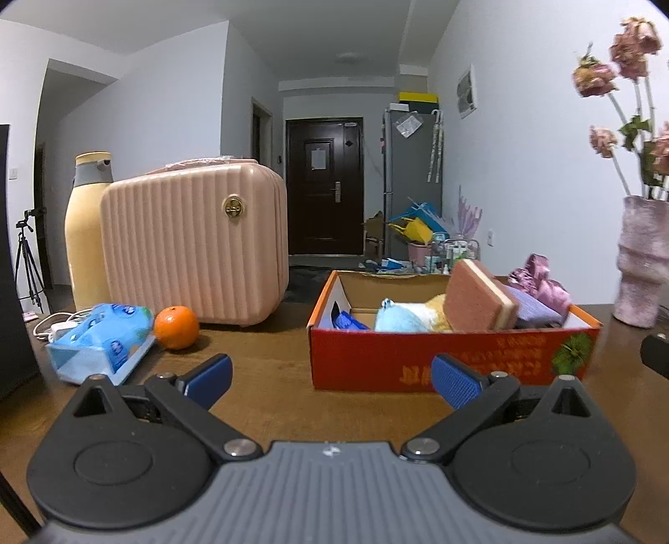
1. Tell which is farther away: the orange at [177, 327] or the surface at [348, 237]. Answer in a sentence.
Given the orange at [177, 327] and the surface at [348, 237], the farther one from the lens is the surface at [348, 237].
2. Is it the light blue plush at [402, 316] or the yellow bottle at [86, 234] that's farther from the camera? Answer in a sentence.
Between the yellow bottle at [86, 234] and the light blue plush at [402, 316], the one that lies farther from the camera is the yellow bottle.
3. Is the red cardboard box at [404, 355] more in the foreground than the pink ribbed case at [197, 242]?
yep
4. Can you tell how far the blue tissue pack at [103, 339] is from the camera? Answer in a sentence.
The camera depth at the blue tissue pack at [103, 339] is 27.0 cm.
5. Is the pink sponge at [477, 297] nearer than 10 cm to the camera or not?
nope
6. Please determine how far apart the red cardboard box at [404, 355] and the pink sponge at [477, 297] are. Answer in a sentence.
The 3D distance between the red cardboard box at [404, 355] and the pink sponge at [477, 297] comes to 9.6 cm.
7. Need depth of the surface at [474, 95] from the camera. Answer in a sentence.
The z-distance from the camera to the surface at [474, 95] is 168.8 cm.
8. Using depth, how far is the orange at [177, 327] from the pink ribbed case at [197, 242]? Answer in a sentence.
The real-world distance between the orange at [177, 327] and the pink ribbed case at [197, 242] is approximately 12.1 cm.
